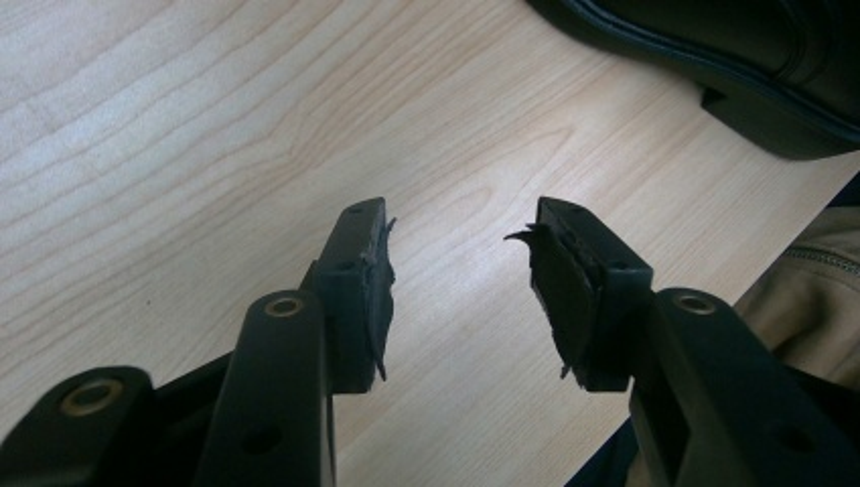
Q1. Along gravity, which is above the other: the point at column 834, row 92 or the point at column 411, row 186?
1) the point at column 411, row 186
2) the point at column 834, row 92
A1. 2)

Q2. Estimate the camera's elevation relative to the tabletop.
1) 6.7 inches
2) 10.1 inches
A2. 1)

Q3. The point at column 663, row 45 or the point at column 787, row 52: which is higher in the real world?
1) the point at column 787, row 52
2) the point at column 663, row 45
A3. 1)

